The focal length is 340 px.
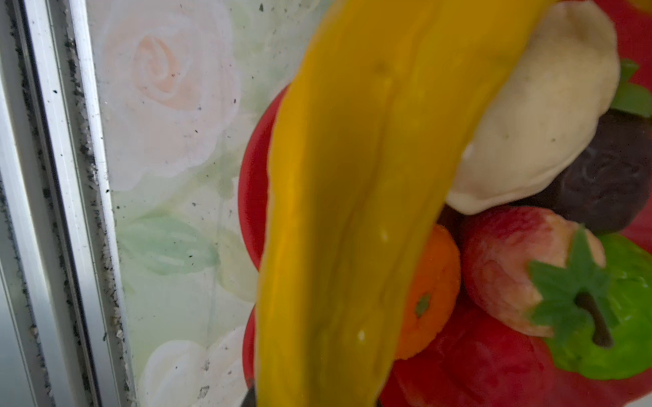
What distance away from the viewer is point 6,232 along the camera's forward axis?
0.156m

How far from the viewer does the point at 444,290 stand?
14.7 centimetres

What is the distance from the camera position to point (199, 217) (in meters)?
0.166

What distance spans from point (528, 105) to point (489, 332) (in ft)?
0.313

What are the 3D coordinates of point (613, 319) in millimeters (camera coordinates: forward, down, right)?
(151, 47, 124)

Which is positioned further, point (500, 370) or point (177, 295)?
point (177, 295)

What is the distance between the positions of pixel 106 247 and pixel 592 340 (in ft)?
0.756

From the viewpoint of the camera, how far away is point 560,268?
0.410 ft

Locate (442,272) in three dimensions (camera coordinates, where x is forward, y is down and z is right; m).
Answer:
(0.145, 0.028, 0.049)

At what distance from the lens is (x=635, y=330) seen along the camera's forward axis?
0.151 m

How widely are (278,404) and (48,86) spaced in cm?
17.3

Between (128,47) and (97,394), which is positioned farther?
(97,394)

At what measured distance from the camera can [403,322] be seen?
13.8 cm

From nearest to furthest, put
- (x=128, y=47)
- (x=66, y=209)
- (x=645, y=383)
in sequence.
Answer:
1. (x=128, y=47)
2. (x=66, y=209)
3. (x=645, y=383)

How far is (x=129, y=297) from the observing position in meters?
0.167

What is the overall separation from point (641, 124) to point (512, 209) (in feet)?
0.207

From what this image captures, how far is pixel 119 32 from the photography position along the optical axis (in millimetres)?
140

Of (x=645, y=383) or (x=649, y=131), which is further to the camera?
(x=645, y=383)

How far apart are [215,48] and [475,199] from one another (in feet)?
0.412

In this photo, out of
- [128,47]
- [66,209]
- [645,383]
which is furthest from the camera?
[645,383]

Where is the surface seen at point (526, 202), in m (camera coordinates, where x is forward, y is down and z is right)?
(0.145, 0.000, 0.083)

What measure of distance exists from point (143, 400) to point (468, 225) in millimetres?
192

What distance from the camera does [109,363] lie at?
0.617ft
